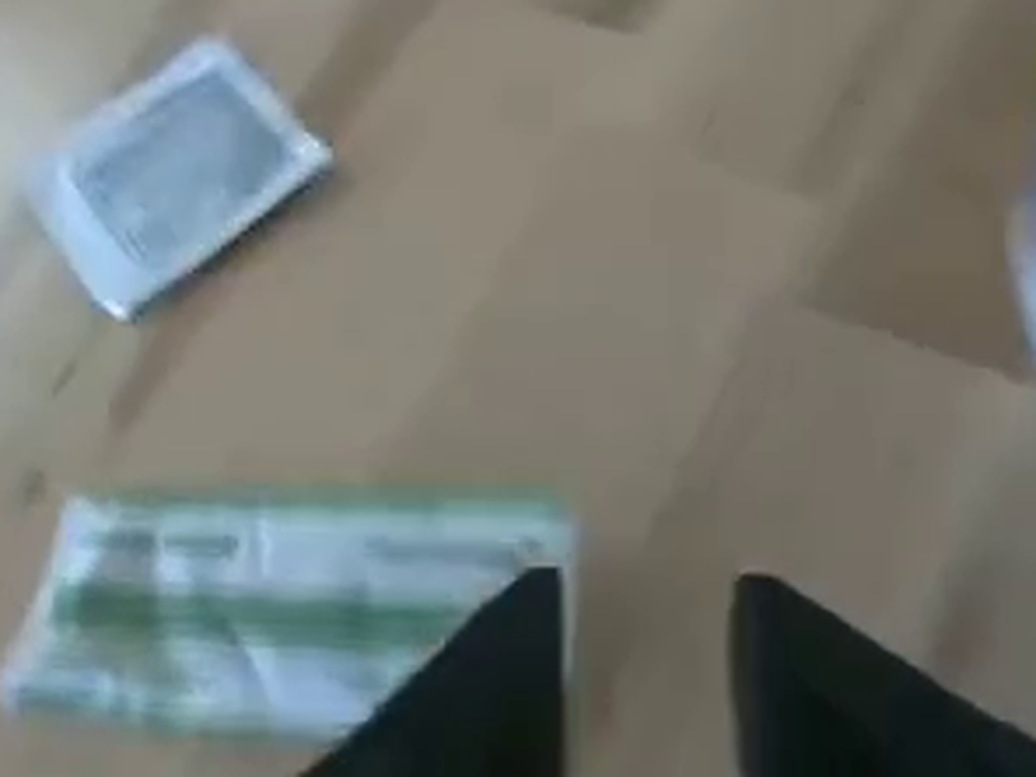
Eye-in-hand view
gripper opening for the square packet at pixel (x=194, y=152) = 2.2 inches
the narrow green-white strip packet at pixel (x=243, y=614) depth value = 7.5 inches
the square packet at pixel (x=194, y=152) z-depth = 9.2 inches
